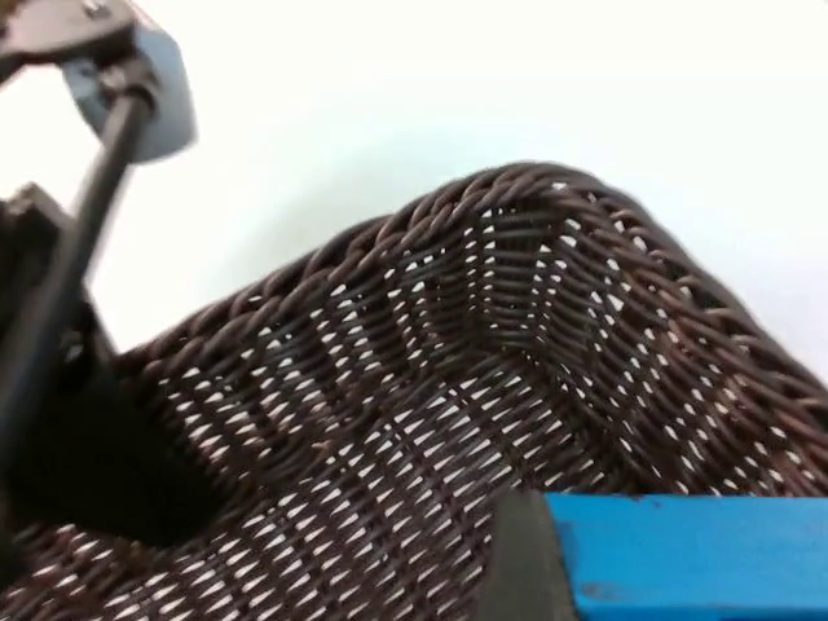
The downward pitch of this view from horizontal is 61 deg.
